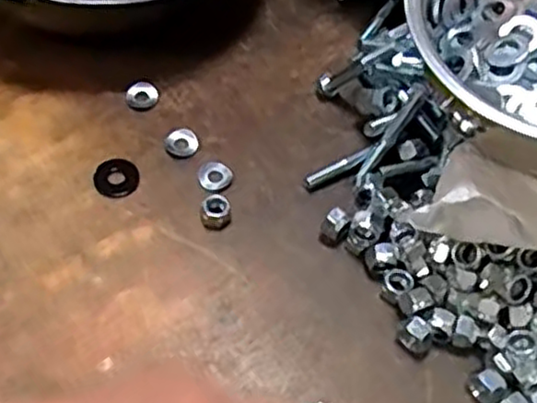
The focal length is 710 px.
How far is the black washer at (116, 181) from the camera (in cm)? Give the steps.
Edge pixels: (92, 178), (140, 178)
Actual size: about 3.1 cm
Apparent size = 140 - 92 = 48 px
Depth = focal length * actual size / apparent size = 710 * 3.1 / 48 = 45.9 cm
